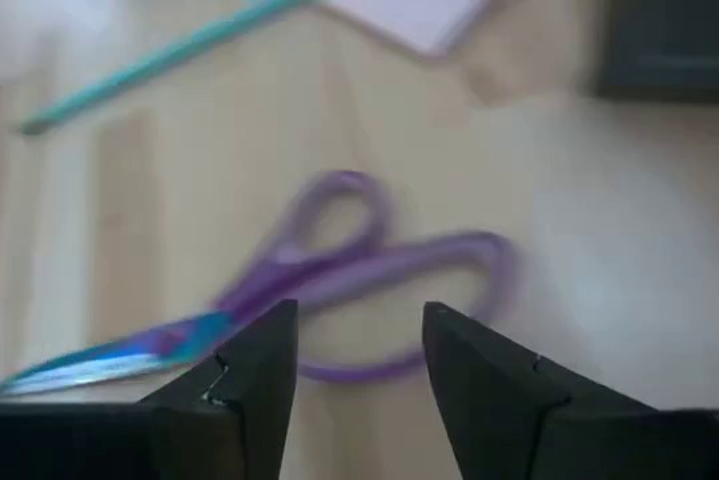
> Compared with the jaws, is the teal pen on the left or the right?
left
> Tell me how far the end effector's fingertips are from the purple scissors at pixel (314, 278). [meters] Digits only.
0.046
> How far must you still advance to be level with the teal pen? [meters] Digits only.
0.147
